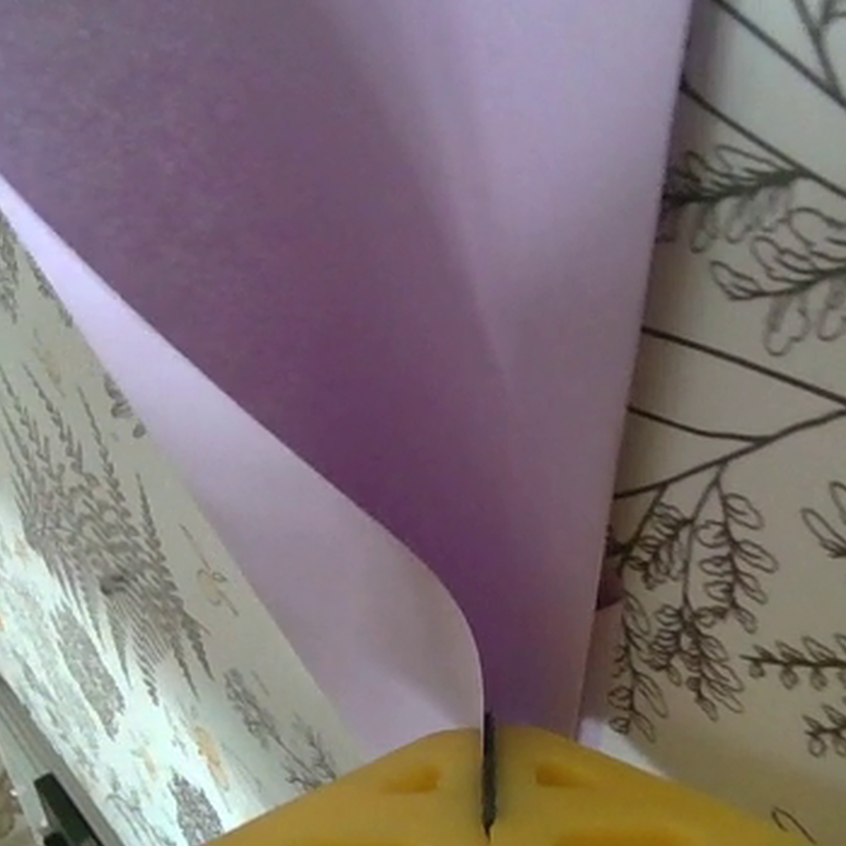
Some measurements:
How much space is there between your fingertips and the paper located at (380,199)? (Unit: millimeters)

Something like 56 mm.

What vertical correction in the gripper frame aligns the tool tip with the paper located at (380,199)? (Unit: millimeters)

Move 54 mm up.

